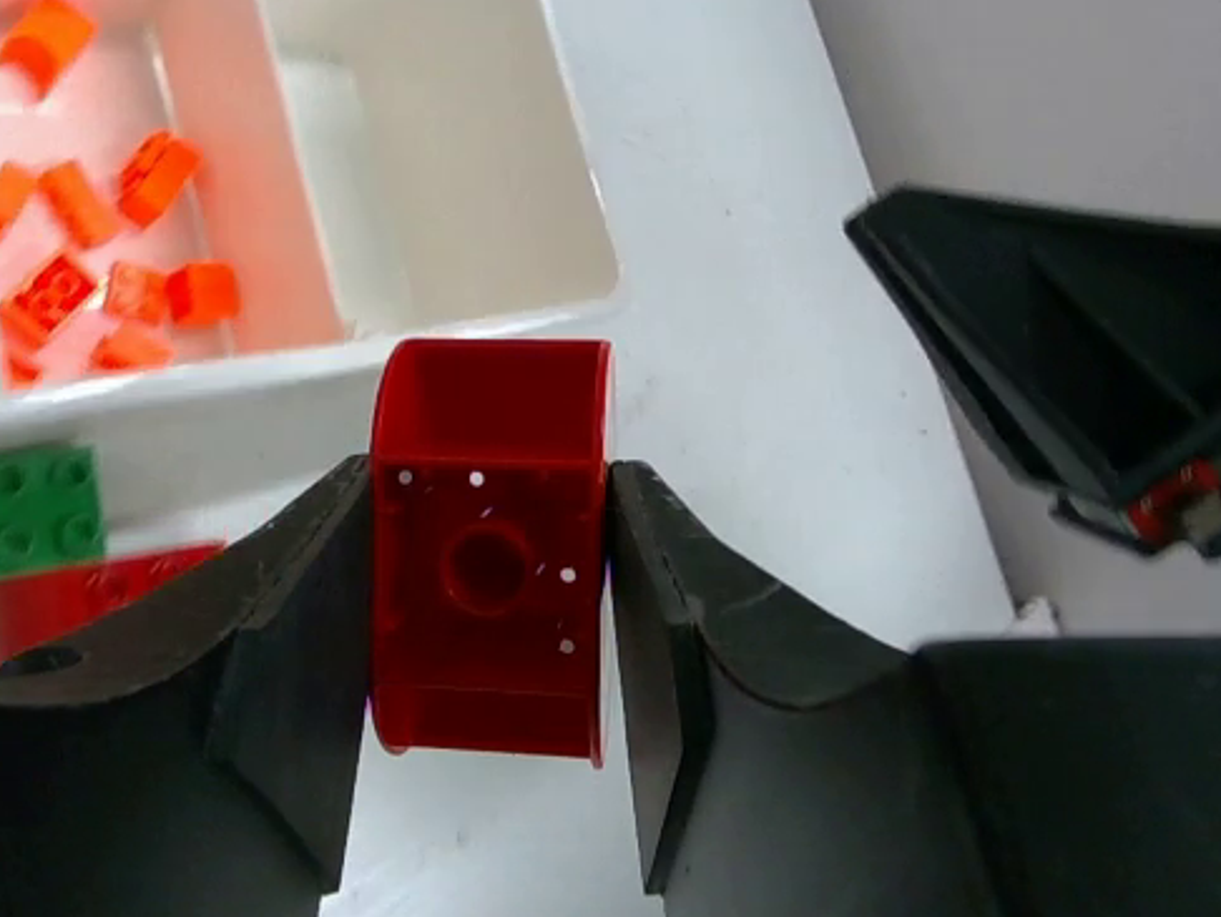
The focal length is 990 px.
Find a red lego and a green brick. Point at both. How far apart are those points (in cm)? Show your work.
Red lego: at (486, 428), depth ≈ 13.8 cm
Green brick: at (33, 516), depth ≈ 25.3 cm
Gap across the image ≈ 12.8 cm
Depth gap = 25.3 - 13.8 = 11.5 cm
Total distance = sqrt(gap across the image^2 + depth gap^2) = sqrt(12.8^2 + 11.5^2) = 17.2 cm
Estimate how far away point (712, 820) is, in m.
0.068
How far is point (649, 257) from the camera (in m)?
0.466
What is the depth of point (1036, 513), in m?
0.673
